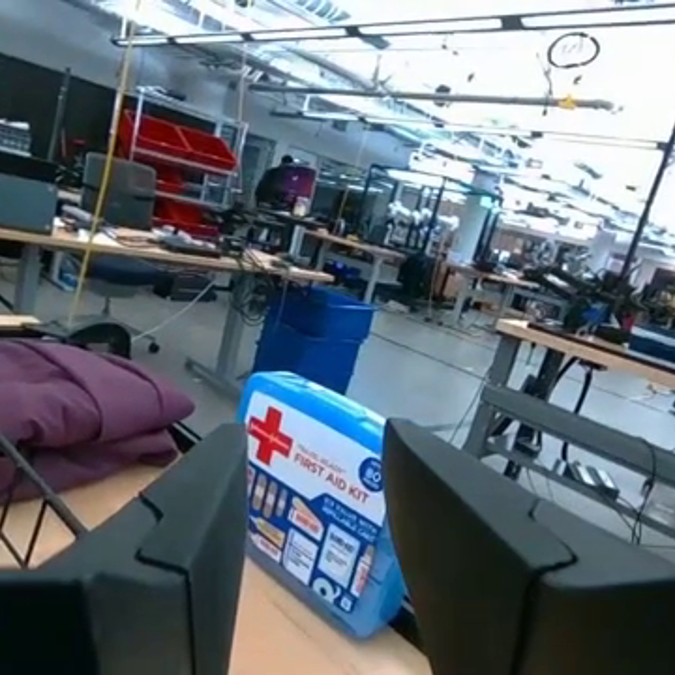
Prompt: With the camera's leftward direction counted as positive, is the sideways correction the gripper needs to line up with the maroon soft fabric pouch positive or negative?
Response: positive

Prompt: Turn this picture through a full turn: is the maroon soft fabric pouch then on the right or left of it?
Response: left

